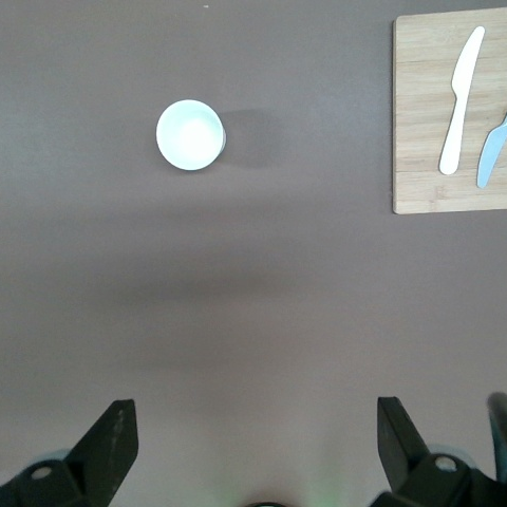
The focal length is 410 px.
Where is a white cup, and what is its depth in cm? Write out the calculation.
Pixel: (190, 131)
Edges: (165, 110), (215, 160)
Size in pixels = √((215 − 165)² + (160 − 110)²) = 71 px
Actual size ≈ 7.7 cm
Distance from the camera = focal length × actual size ÷ size in pixels = 410 × 7.7 ÷ 71 = 44.5 cm
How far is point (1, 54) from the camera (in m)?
0.52
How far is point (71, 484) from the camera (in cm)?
10.0
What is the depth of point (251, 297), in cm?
58.8
